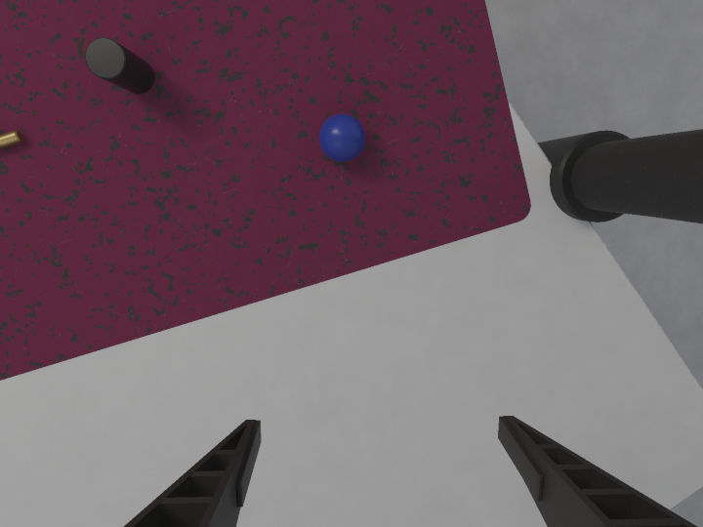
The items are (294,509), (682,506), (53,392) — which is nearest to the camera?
(53,392)

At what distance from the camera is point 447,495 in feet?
1.741

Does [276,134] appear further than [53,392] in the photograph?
No

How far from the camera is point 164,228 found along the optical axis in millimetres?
463

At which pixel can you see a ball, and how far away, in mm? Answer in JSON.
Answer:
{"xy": [342, 138], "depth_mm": 414}

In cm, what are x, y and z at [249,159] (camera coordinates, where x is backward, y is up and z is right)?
(-45.5, 10.3, -10.1)

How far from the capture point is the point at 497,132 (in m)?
0.463

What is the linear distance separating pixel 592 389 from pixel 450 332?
17.7cm

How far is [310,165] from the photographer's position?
1.506 ft

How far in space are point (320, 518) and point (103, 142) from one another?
1.522 feet

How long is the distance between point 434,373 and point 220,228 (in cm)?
27.4

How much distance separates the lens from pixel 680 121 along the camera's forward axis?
115.4 centimetres

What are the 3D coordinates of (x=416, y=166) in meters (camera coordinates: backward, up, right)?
(-0.464, 0.098, 0.065)

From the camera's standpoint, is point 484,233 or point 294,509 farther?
point 294,509

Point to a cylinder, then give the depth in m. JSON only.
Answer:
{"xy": [119, 65], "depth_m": 0.374}

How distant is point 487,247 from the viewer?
48.3 centimetres

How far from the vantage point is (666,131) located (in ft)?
3.793

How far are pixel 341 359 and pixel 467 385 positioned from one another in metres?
0.142

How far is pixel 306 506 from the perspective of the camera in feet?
1.720
